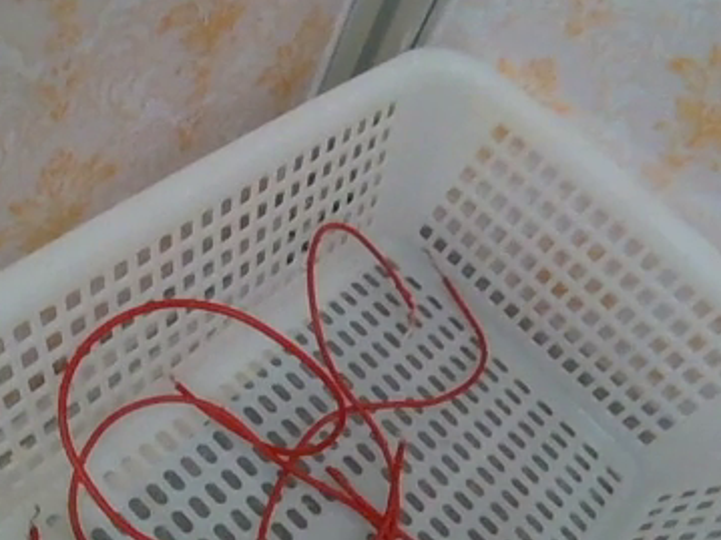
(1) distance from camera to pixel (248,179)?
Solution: 31.4 cm, roughly.
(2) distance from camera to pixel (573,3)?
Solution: 35.7 cm, roughly.
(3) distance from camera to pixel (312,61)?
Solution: 38.8 cm, roughly.
